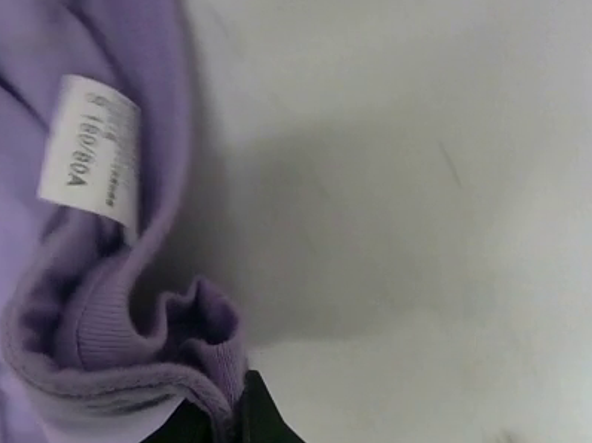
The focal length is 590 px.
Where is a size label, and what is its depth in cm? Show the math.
Position in the image: (91, 159)
Opposite edges: (87, 210), (112, 88)
Span in pixels = sqrt((112 - 87)^2 + (210 - 88)^2) = 125 px
Actual span: about 2.4 cm
Depth = focal length * actual span / span in pixels = 590 * 2.4 / 125 = 11.3 cm
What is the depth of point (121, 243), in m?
0.126
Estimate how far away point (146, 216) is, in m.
0.125
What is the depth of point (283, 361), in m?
0.156
